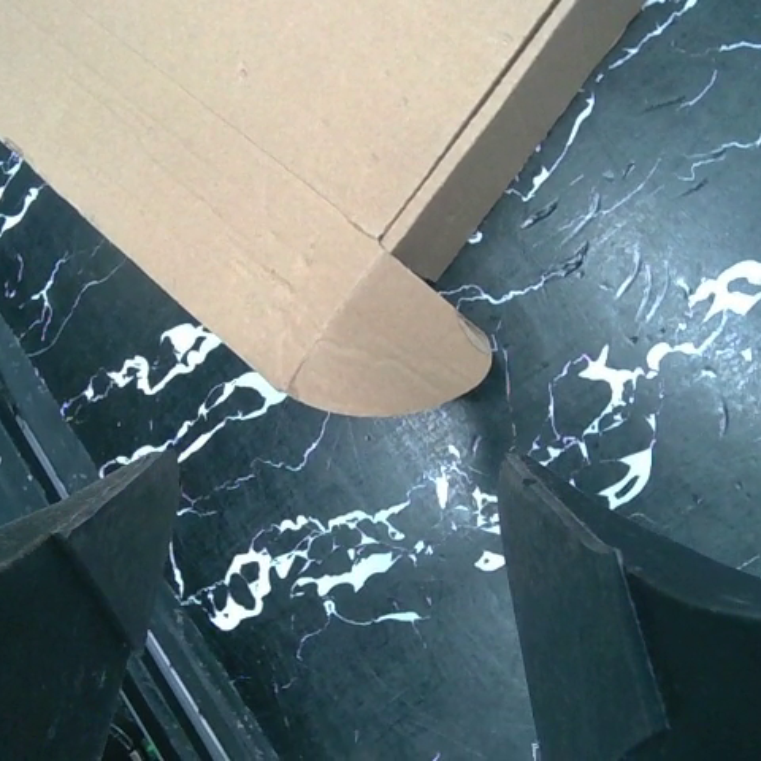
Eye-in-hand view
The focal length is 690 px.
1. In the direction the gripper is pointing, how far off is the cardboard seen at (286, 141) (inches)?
Still 5.0 in.
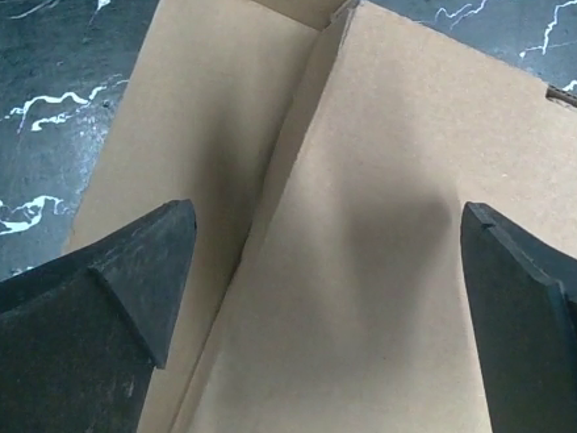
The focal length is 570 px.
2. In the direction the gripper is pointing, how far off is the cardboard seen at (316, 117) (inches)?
Still 1.0 in.
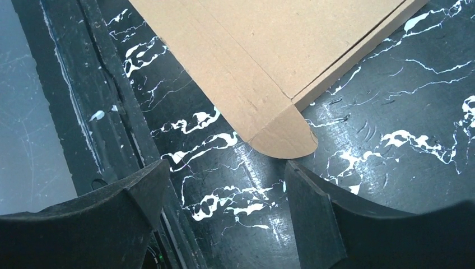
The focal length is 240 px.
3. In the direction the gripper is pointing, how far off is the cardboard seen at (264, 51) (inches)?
Still 5.2 in.
